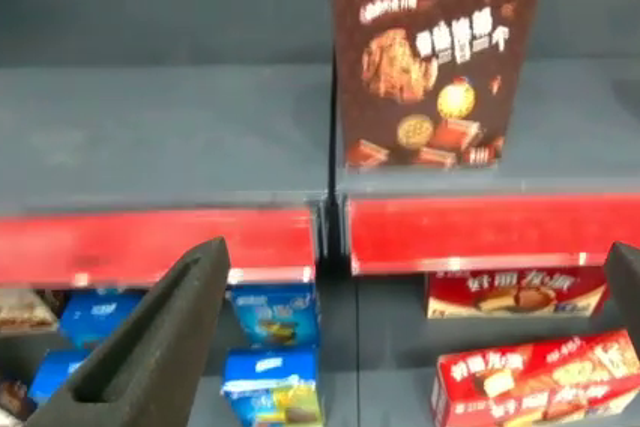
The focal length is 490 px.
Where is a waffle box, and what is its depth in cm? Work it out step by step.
Position in the image: (428, 53)
Edges: (338, 84), (517, 84)
Size in the image = 517 - 338 = 179 px
Actual size ≈ 9.0 cm
Depth = focal length × actual size / size in the image = 490 × 9.0 / 179 = 24.6 cm
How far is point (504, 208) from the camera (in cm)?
28.2
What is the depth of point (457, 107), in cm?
25.8
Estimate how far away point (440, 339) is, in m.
0.685
